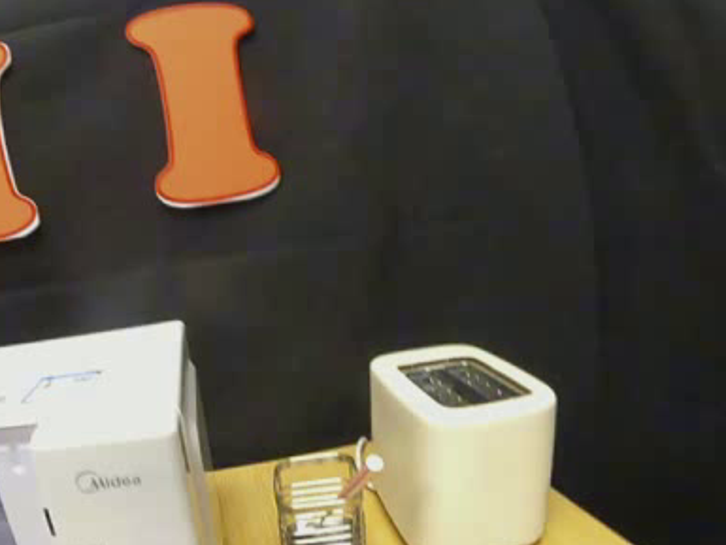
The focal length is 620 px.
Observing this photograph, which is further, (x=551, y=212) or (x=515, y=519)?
(x=551, y=212)

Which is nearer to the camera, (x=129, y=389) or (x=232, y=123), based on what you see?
(x=129, y=389)

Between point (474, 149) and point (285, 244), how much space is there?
12.01 inches

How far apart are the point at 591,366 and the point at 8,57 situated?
96.5 cm

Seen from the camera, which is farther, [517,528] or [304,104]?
[304,104]

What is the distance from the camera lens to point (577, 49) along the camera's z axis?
82.4 centimetres

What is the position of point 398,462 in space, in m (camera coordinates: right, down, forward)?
(0.040, 0.187, 0.512)

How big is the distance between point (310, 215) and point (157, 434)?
1.662 feet

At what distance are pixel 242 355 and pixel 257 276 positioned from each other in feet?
0.375

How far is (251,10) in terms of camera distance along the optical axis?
0.711m

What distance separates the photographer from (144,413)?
29.8cm

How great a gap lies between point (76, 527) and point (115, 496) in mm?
33

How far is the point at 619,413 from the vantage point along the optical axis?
33.28 inches

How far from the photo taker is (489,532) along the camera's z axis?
44.4 centimetres

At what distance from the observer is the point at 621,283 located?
2.751ft

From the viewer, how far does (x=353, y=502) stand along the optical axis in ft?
1.571

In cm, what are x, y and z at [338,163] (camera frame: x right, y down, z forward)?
(-2.6, -15.6, 75.6)

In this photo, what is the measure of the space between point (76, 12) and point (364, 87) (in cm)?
38.8

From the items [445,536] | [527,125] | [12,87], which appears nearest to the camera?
[445,536]

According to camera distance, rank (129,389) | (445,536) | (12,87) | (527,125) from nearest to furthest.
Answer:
(129,389) → (445,536) → (12,87) → (527,125)

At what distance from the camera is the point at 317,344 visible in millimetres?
763

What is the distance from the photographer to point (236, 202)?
2.360 ft

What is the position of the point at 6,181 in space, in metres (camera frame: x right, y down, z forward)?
(-0.420, -0.133, 0.626)
